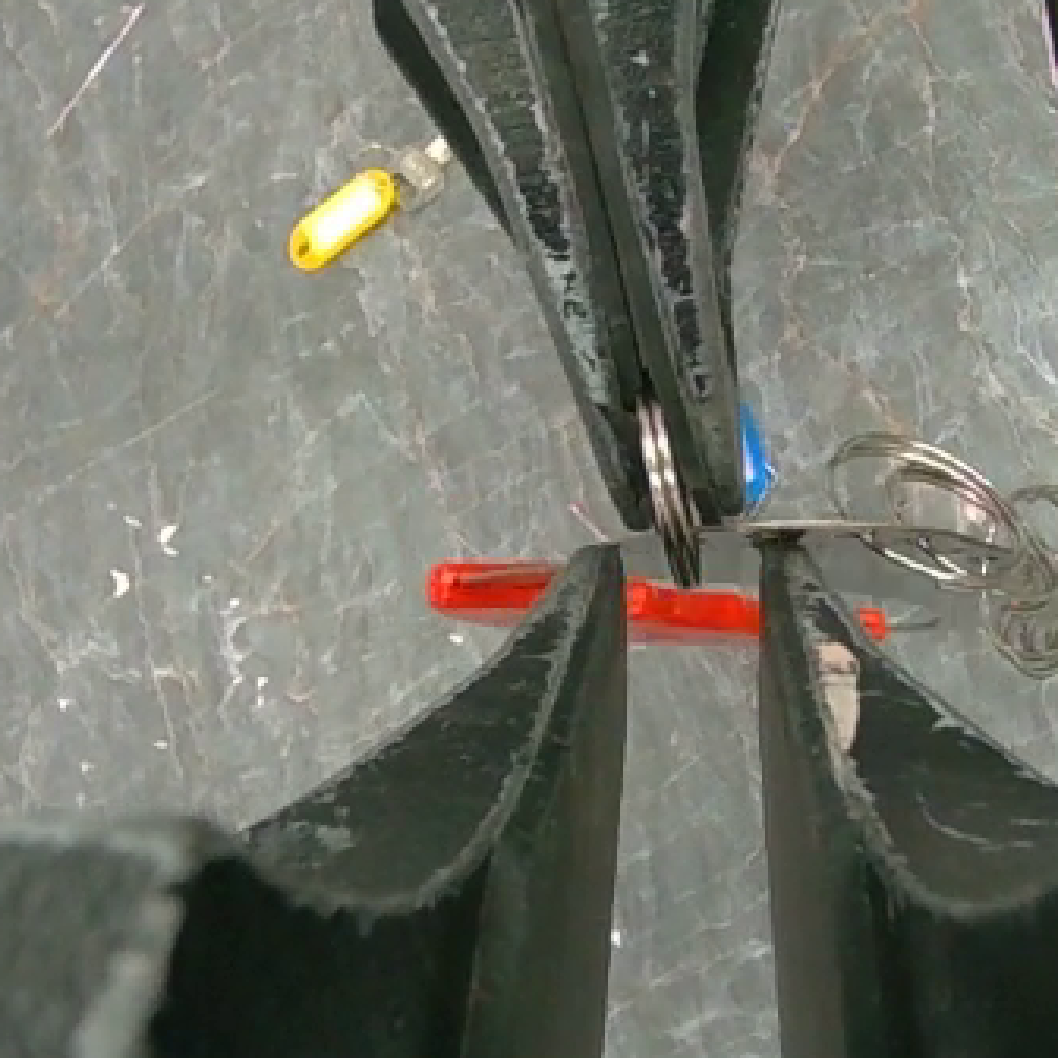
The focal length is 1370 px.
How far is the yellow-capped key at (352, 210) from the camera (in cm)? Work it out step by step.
Physical size ~ 5.1 cm
Endpoints: (290, 258), (395, 178)
Size in pixels = sqrt((395 - 290)**2 + (258 - 178)**2) = 132 px
Distance from the camera = focal length * physical size / size in pixels = 1370 * 5.1 / 132 = 52.9 cm
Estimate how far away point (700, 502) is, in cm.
13.4
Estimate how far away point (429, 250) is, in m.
0.490
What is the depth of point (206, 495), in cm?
49.0
